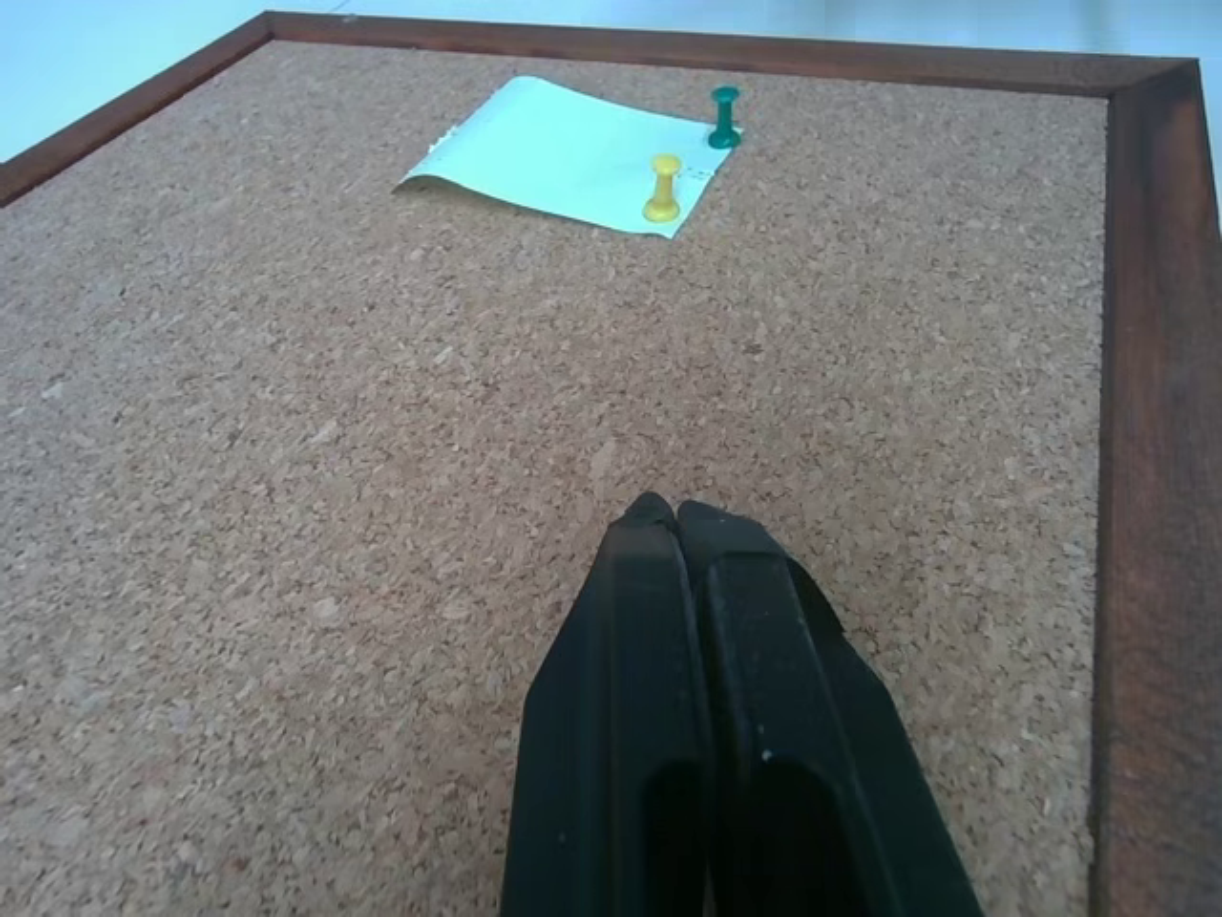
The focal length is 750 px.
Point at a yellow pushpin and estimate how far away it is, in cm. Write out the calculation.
Location: (663, 209)
Opposite edges: (661, 220), (663, 155)
Apparent size = sqrt((663 - 661)^2 + (220 - 155)^2) = 65 px
Physical size: about 1.3 cm
Depth = focal length * physical size / apparent size = 750 * 1.3 / 65 = 15.0 cm
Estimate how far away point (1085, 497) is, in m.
0.106
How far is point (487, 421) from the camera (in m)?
0.127
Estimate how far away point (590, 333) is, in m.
0.139
